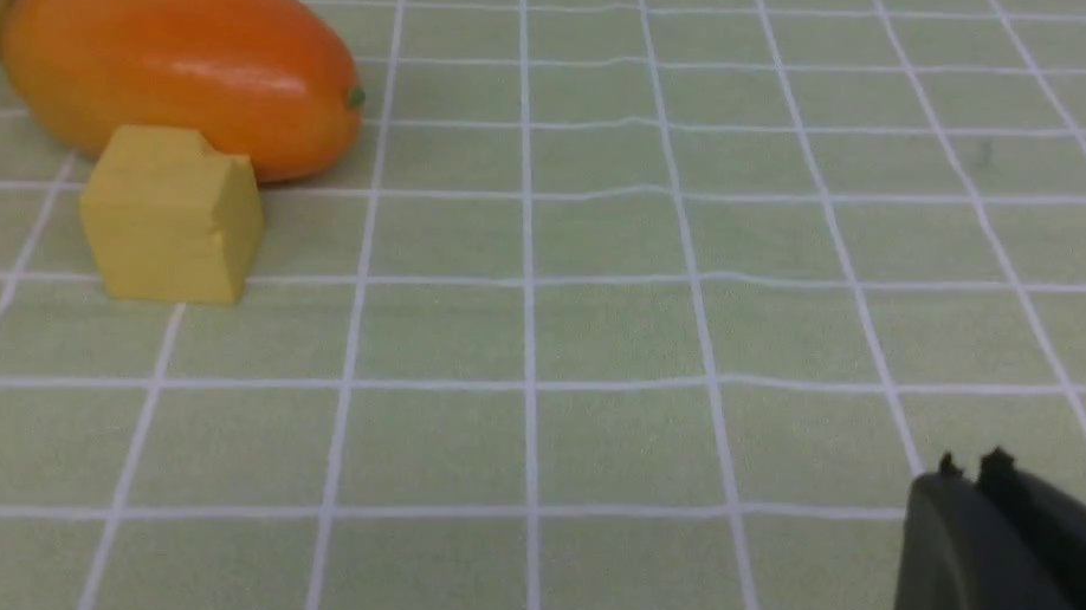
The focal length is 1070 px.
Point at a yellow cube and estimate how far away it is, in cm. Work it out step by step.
Position in the image: (173, 214)
Edges: (79, 211), (264, 219)
Size in pixels = sqrt((264 - 79)^2 + (219 - 211)^2) = 185 px
Physical size: about 5.1 cm
Depth = focal length * physical size / size in pixels = 1070 * 5.1 / 185 = 29.5 cm
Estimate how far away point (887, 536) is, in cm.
25.9
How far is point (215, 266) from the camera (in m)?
0.295
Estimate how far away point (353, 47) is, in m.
0.403
